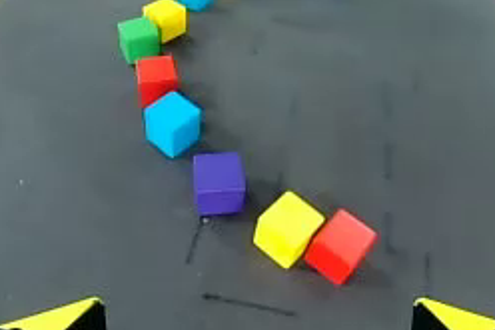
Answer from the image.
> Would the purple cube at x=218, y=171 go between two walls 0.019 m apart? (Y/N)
N
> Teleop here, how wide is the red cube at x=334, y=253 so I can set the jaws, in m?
0.03 m
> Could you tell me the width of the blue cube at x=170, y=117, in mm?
41 mm
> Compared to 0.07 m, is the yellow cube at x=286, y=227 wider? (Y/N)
N
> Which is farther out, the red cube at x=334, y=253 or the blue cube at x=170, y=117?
The blue cube
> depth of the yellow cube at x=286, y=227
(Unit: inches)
10 in
